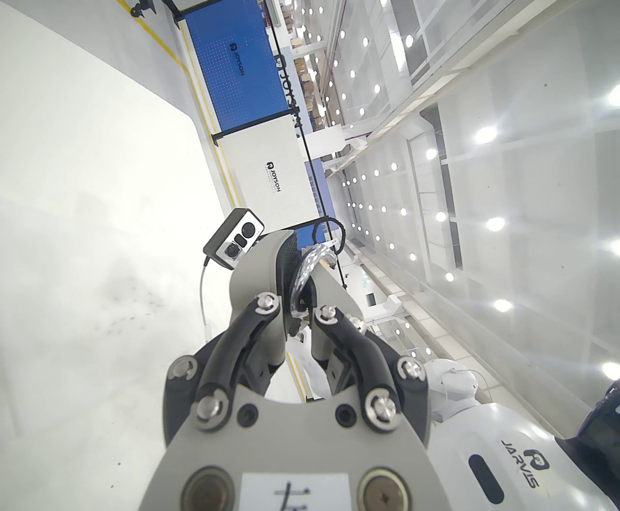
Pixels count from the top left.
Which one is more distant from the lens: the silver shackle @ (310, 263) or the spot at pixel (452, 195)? The spot at pixel (452, 195)
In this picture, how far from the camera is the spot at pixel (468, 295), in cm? 497.1 centimeters
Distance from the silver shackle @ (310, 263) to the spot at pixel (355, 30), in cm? 699.6 centimeters
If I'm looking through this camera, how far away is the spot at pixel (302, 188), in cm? 318.9 centimeters
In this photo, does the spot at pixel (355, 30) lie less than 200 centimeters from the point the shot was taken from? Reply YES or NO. NO
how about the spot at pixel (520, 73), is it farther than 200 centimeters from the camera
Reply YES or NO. YES
